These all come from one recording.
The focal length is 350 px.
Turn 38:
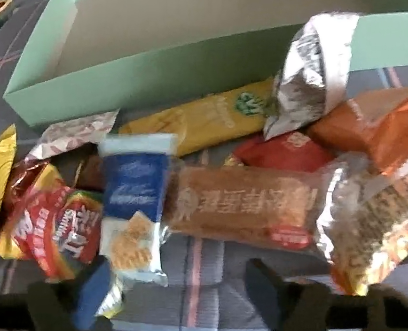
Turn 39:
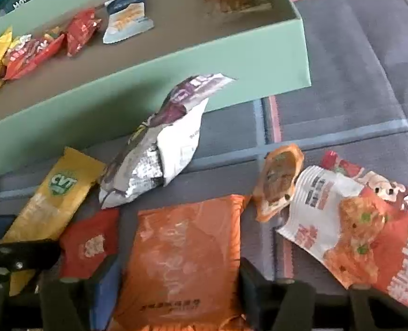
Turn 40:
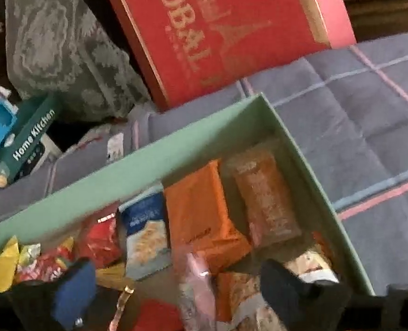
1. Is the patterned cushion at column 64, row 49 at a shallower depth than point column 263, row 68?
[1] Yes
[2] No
2
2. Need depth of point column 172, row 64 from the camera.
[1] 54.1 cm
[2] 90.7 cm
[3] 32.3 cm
1
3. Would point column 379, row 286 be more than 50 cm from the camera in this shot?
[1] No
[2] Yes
1
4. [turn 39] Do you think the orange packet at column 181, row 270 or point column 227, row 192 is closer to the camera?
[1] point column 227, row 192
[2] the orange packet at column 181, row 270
2
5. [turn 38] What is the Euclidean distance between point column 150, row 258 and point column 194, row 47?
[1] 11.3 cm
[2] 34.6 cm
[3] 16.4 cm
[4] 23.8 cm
3
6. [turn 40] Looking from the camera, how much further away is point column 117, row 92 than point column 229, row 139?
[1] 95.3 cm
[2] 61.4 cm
2
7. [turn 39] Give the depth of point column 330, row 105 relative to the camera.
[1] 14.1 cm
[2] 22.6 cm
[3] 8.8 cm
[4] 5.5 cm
2
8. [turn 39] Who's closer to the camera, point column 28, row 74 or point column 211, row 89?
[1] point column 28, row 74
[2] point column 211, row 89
2
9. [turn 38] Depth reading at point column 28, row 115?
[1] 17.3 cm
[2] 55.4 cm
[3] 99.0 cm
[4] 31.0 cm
4
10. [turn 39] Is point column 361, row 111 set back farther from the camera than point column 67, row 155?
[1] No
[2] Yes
1
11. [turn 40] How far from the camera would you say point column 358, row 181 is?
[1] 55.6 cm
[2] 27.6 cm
2
